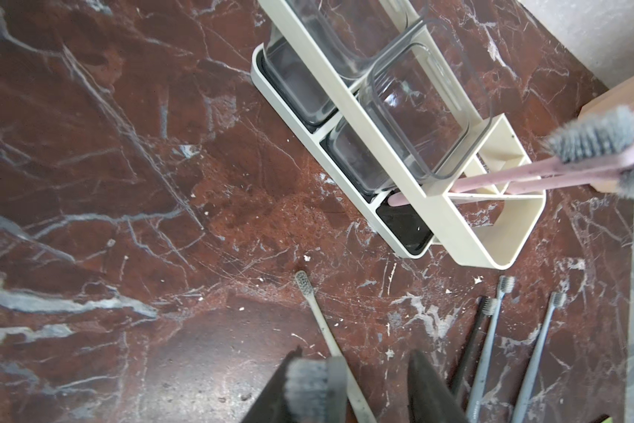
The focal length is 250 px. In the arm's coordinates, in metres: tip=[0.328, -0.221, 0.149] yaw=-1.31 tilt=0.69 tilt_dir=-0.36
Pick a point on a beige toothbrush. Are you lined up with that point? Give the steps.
Beige toothbrush: pixel (362, 412)
Going straight down, the gripper lands at: (286, 295)
Error right in the picture ~ 0.070 m
Error up in the picture ~ -0.106 m
Picture right, in the arm's axes = (cos(yaw), sin(yaw)) = (cos(-1.31), sin(-1.31)) = (0.258, -0.966)
Picture up, in the arm's axes = (-sin(yaw), cos(yaw)) = (0.966, 0.258)
Move = error right * picture right + error up * picture up = 0.070 * (0.258, -0.966) + (-0.106) * (0.966, 0.258) = (-0.084, -0.095) m
Target = tip + move = (0.328, -0.221) + (-0.084, -0.095) = (0.244, -0.316) m
Distance to move = sqrt((-0.084)**2 + (-0.095)**2) = 0.127 m
Lined up (within 0.02 m)? 0.127 >= 0.02, so no
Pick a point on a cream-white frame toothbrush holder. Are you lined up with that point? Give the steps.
Cream-white frame toothbrush holder: pixel (498, 154)
Going straight down, the gripper lands at: (286, 295)
Error right in the picture ~ 0.139 m
Error up in the picture ~ 0.106 m
Picture right, in the arm's axes = (cos(yaw), sin(yaw)) = (cos(-1.31), sin(-1.31)) = (0.258, -0.966)
Picture up, in the arm's axes = (-sin(yaw), cos(yaw)) = (0.966, 0.258)
Move = error right * picture right + error up * picture up = 0.139 * (0.258, -0.966) + 0.106 * (0.966, 0.258) = (0.138, -0.107) m
Target = tip + move = (0.328, -0.221) + (0.138, -0.107) = (0.466, -0.328) m
Distance to move = sqrt(0.138**2 + (-0.107)**2) = 0.175 m
Lined up (within 0.02 m)? 0.175 >= 0.02, so no
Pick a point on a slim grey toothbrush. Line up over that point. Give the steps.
Slim grey toothbrush: pixel (558, 296)
Going straight down, the gripper lands at: (286, 295)
Error right in the picture ~ 0.384 m
Error up in the picture ~ -0.031 m
Picture right, in the arm's axes = (cos(yaw), sin(yaw)) = (cos(-1.31), sin(-1.31)) = (0.258, -0.966)
Picture up, in the arm's axes = (-sin(yaw), cos(yaw)) = (0.966, 0.258)
Move = error right * picture right + error up * picture up = 0.384 * (0.258, -0.966) + (-0.031) * (0.966, 0.258) = (0.069, -0.379) m
Target = tip + move = (0.328, -0.221) + (0.069, -0.379) = (0.397, -0.600) m
Distance to move = sqrt(0.069**2 + (-0.379)**2) = 0.385 m
Lined up before the move (within 0.02 m)? 0.385 >= 0.02, so no
